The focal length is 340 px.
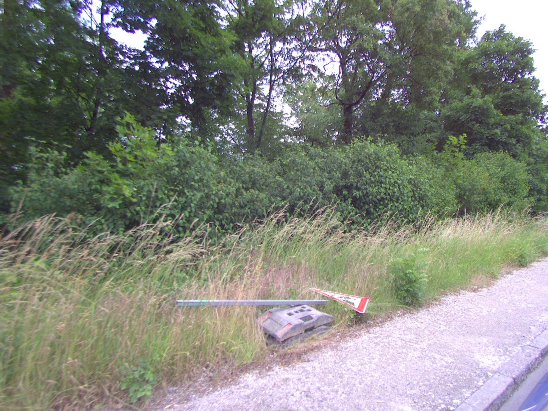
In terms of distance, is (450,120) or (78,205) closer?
(78,205)

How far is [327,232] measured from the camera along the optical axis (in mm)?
6234

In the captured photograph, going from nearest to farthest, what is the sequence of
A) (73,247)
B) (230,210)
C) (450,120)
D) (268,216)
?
(73,247) → (230,210) → (268,216) → (450,120)

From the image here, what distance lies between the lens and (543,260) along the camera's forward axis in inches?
339

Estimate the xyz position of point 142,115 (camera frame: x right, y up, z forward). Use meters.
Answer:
(-2.75, 1.82, 7.21)

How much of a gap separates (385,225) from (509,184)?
8.32 m

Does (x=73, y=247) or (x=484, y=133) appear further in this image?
(x=484, y=133)

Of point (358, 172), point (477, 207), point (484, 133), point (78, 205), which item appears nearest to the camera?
point (78, 205)

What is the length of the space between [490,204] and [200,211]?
1115cm

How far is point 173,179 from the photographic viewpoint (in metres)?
4.59

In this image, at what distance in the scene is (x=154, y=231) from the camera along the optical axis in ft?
14.3

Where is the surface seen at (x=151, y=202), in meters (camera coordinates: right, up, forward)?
(-1.74, 0.04, 4.93)

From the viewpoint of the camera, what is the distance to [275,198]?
20.3 feet

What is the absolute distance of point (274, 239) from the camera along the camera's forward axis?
519 cm

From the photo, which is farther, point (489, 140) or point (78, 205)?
point (489, 140)

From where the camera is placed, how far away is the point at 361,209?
6.86 meters

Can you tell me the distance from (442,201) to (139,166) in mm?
7713

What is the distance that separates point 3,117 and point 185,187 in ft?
26.3

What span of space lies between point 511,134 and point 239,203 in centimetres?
1796

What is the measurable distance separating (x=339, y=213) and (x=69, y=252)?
13.4ft

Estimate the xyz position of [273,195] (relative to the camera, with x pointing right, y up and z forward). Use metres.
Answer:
(0.00, 0.17, 6.08)

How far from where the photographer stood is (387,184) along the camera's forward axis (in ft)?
22.1

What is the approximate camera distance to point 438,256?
597 centimetres
